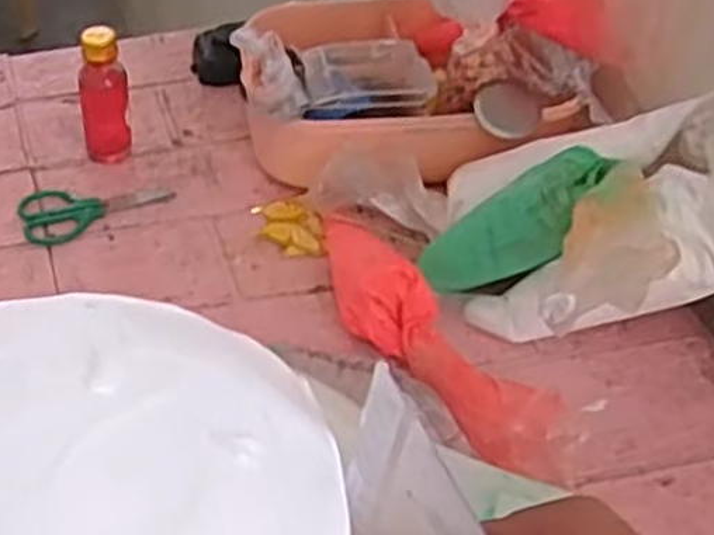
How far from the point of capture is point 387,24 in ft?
2.318

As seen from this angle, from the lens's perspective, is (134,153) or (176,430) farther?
(134,153)

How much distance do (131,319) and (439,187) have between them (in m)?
0.355

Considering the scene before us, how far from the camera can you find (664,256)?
0.488 meters

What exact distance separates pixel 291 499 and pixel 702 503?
310 millimetres

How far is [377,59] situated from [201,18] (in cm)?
96.4

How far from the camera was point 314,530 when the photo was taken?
252 mm

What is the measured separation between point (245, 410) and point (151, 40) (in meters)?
0.543

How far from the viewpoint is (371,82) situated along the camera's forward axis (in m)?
0.632

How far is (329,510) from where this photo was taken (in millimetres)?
258

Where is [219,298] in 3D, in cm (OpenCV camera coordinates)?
(-8.0, 1.8, 56.0)

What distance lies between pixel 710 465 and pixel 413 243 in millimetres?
200

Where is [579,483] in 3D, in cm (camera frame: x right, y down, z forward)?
(10.5, 10.7, 50.3)

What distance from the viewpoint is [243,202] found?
0.630m

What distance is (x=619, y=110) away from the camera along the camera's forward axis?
654mm

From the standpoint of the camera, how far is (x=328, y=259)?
0.593m

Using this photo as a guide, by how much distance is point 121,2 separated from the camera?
2.032m

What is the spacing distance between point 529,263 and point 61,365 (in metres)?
0.329

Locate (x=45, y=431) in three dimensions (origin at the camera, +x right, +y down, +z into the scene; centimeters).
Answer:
(-8.7, 4.6, 25.9)
